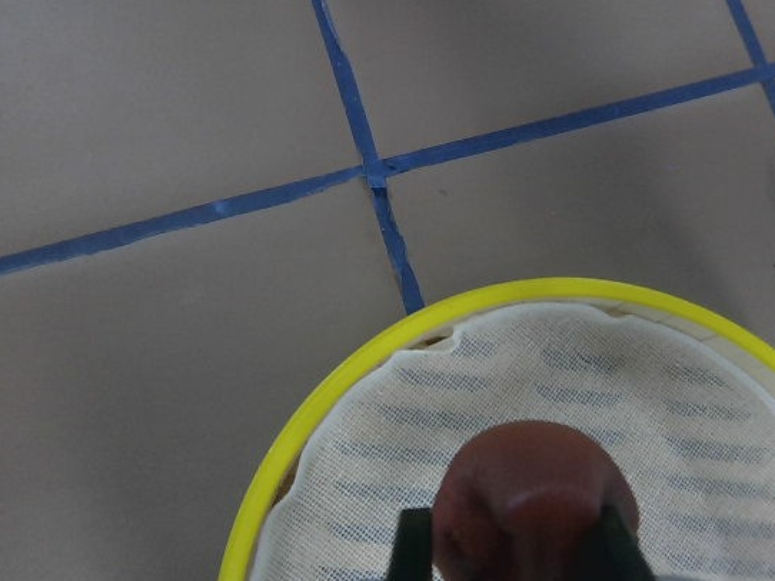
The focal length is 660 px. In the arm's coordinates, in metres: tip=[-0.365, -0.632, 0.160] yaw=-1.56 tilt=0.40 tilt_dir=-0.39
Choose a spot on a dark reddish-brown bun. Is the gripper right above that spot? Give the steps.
Dark reddish-brown bun: pixel (534, 540)
Spot straight below the gripper: (508, 551)
Error right in the picture ≈ 0.002 m
Error up in the picture ≈ 0.004 m
Picture right, in the arm's axes = (cos(yaw), sin(yaw)) = (cos(-1.56), sin(-1.56)) = (0.011, -1.000)
Picture up, in the arm's axes = (-sin(yaw), cos(yaw)) = (1.000, 0.011)
Move = error right · picture right + error up · picture up = 0.002 · (0.011, -1.000) + 0.004 · (1.000, 0.011) = (0.004, -0.002) m
Goal = tip + move = (-0.365, -0.632) + (0.004, -0.002) = (-0.361, -0.634) m
Distance to move = √(0.004² + (-0.002)²) = 0.004 m
Lined up (within 0.02 m)? 0.004 < 0.02, so yes
